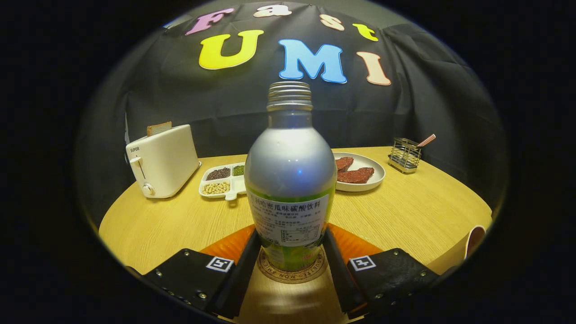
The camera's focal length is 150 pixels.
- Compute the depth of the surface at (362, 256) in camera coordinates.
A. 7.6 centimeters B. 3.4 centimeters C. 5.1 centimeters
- A
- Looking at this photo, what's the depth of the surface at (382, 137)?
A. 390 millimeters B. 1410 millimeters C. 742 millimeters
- C
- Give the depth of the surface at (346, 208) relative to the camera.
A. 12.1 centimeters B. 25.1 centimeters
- B
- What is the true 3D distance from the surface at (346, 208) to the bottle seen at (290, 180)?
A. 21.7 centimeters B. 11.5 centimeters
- A
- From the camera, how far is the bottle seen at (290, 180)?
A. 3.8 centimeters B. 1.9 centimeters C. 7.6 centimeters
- C
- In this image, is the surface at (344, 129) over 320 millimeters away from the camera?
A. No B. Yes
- B
